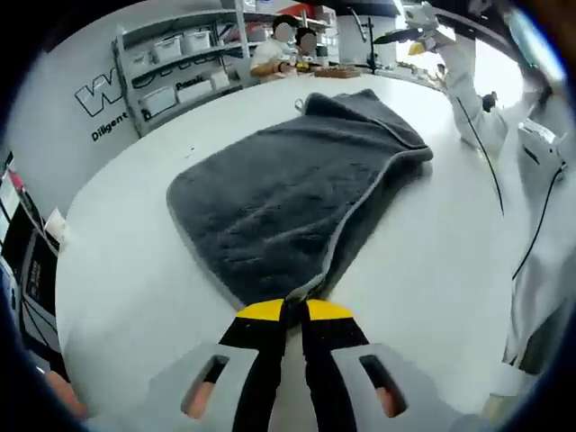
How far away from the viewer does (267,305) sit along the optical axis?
0.098 m

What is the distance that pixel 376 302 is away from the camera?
0.412 feet

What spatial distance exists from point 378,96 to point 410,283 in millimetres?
716

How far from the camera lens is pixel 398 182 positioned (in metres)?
0.216

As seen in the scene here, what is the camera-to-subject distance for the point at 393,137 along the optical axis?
11.38 inches

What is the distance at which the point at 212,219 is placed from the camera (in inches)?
7.74

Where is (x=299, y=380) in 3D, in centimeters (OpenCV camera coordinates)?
(0.5, 11.1, 9.3)

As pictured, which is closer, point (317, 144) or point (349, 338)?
point (349, 338)

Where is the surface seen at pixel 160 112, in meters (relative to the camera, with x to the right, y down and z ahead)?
(-1.451, -1.138, 1.510)

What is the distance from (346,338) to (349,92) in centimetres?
81.0

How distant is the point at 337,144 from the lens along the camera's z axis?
0.283 meters

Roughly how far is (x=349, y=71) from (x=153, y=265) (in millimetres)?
1510

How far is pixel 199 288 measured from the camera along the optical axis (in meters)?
0.148

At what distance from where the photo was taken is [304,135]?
1.039ft

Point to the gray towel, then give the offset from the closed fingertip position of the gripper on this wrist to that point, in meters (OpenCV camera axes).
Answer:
(297, 179), offset (0.009, -0.094, 0.104)

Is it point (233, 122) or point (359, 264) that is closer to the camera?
point (359, 264)

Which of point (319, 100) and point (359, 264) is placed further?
point (319, 100)

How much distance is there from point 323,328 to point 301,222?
112mm
